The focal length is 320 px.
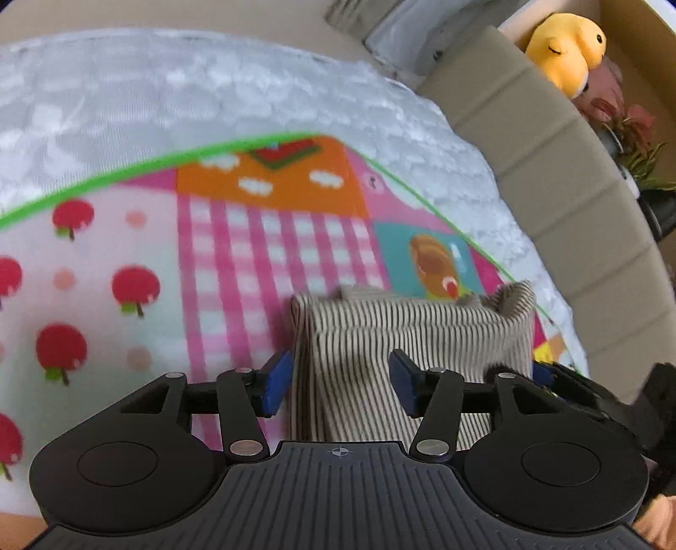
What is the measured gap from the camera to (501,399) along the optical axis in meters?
0.074

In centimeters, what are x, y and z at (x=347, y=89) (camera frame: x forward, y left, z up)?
(46.9, -1.3, 32.2)

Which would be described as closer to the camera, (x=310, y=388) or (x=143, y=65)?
(x=310, y=388)

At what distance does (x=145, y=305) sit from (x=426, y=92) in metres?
0.901

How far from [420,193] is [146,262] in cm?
35.7

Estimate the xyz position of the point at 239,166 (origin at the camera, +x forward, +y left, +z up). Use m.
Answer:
(0.246, 0.085, 0.095)

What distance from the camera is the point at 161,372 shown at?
0.145m

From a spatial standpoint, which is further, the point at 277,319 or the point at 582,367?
the point at 582,367

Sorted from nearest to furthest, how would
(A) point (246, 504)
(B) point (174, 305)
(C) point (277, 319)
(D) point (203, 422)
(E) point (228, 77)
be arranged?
(A) point (246, 504)
(D) point (203, 422)
(B) point (174, 305)
(C) point (277, 319)
(E) point (228, 77)

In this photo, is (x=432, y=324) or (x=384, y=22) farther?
(x=384, y=22)

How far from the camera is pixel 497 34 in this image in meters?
0.599

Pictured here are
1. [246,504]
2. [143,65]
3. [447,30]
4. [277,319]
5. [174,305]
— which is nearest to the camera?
[246,504]

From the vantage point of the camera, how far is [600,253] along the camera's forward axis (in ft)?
1.923

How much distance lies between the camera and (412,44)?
44.68 inches

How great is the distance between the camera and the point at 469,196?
55.1cm

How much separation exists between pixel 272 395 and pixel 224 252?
0.128 meters

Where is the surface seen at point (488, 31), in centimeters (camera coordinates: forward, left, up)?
(60.6, -41.2, 69.2)

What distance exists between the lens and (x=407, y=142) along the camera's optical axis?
49.0 cm

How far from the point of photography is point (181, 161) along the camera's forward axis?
0.694 feet

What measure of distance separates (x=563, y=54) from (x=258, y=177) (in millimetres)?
932

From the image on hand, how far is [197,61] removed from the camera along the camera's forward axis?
289mm

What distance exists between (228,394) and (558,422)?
90 mm

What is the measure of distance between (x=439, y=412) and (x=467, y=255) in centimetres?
37.8
